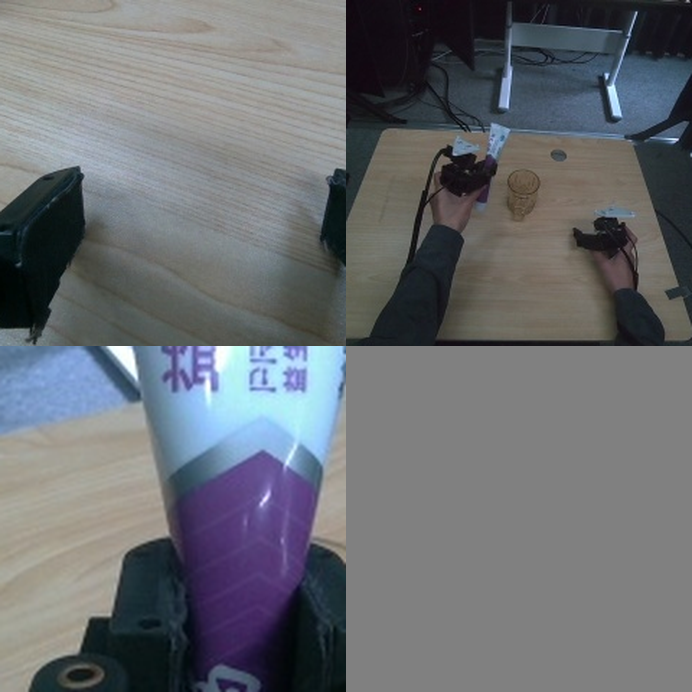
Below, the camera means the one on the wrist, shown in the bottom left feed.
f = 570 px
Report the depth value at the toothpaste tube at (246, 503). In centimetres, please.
8.1 cm
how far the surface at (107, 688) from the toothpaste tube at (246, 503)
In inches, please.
1.3 in
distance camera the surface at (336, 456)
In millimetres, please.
445 mm
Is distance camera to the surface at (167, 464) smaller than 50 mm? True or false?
False
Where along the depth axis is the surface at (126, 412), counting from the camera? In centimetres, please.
44.7 cm
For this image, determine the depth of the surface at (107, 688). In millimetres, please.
69 mm
